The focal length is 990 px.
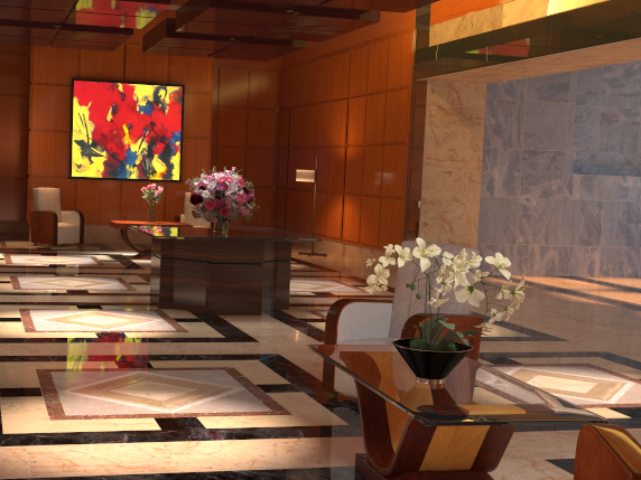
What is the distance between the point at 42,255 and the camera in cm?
1445

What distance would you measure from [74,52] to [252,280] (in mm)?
9172

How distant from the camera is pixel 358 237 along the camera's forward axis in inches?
639

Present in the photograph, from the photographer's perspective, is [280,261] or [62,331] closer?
[62,331]

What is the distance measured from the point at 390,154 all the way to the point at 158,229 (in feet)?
19.8

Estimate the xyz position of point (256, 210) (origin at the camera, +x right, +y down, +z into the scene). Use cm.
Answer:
(-134, -60, 2053)

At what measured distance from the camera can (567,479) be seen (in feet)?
15.3

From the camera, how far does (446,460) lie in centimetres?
421

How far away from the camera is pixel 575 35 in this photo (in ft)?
34.7

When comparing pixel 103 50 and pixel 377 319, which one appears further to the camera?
pixel 103 50

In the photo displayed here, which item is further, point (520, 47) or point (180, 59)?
point (180, 59)

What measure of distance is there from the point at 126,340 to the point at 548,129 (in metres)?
9.03

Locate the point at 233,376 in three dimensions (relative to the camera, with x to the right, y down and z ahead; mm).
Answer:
(-573, 902, 6515)

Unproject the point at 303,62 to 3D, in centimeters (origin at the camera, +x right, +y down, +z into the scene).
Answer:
(-35, -342, 1921)

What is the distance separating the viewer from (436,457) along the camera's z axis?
165 inches

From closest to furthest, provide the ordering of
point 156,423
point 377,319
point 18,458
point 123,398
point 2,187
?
1. point 18,458
2. point 156,423
3. point 123,398
4. point 377,319
5. point 2,187

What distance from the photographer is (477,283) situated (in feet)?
44.0

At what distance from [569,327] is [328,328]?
4364 mm

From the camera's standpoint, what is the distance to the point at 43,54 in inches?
661

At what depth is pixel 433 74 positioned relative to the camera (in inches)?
538

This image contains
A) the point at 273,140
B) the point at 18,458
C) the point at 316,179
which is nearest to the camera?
the point at 18,458

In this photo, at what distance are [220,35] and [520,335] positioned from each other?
301 inches

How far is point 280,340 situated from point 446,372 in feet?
12.9
